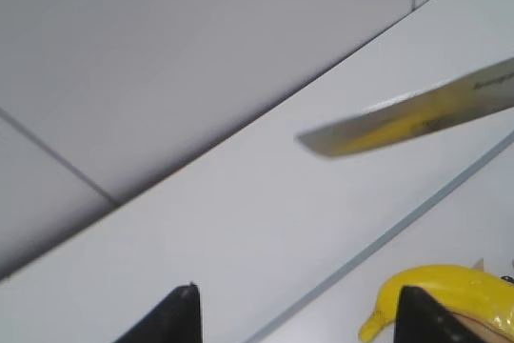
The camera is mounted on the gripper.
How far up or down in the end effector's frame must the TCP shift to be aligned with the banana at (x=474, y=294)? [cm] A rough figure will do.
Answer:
down 11
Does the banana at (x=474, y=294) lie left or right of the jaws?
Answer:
right
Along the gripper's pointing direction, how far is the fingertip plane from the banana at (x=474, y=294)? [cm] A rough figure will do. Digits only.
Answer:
19
